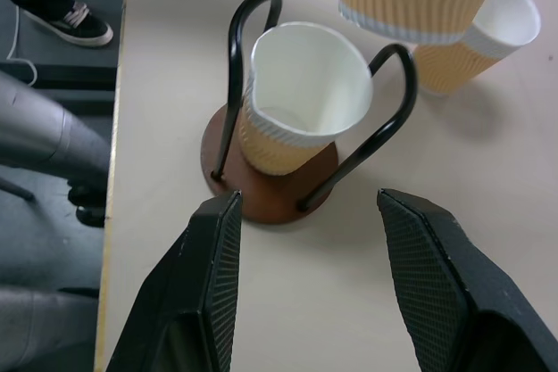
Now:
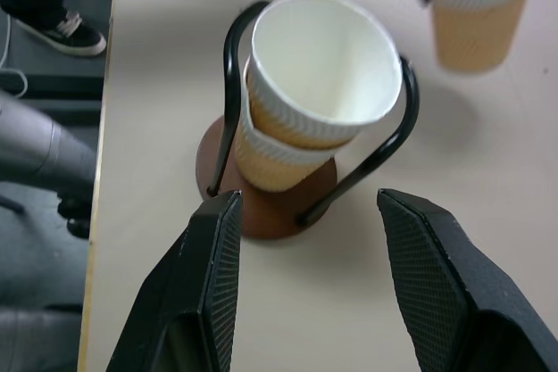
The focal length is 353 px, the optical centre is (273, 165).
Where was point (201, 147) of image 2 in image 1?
[207, 134]
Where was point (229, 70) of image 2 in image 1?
[233, 55]
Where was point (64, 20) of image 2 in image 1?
[72, 10]
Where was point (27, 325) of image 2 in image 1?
[41, 305]
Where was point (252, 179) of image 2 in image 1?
[255, 163]
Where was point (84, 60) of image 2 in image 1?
[91, 50]
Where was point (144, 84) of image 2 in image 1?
[151, 72]
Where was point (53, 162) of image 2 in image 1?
[64, 150]
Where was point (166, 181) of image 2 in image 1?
[173, 166]
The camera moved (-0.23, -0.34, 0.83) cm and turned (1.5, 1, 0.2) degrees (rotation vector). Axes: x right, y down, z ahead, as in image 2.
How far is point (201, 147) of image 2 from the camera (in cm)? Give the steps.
In image 1: (207, 134)
Lens distortion: small
Corrected for the turn = (207, 134) rotated by (-1.5, -1, -0.2) degrees = (201, 143)
Disparity in y = 143 - 147 = -4 px, too small to triangulate
Depth by eye ≈ 25.8 cm
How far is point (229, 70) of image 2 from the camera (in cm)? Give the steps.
In image 1: (233, 55)
Lens distortion: small
Corrected for the turn = (233, 55) rotated by (-1.5, -1, -0.2) degrees = (227, 65)
Disparity in y = 65 - 70 = -5 px, too small to triangulate
Depth by eye ≈ 15.1 cm
